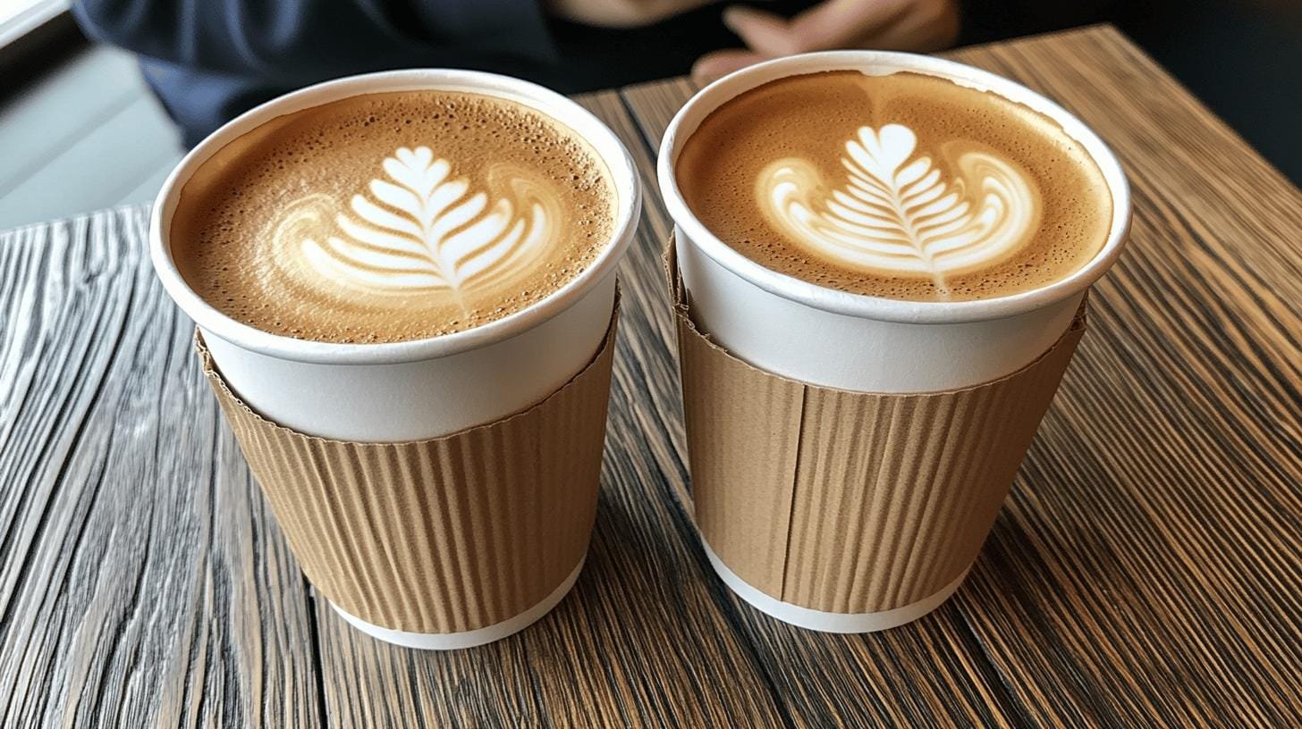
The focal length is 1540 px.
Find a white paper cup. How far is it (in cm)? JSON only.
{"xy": [874, 398], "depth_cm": 28.4}
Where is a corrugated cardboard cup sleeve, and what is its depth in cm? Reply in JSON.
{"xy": [437, 506], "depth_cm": 29.8}
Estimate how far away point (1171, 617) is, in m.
0.334
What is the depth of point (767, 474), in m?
0.311
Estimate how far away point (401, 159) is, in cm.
32.3
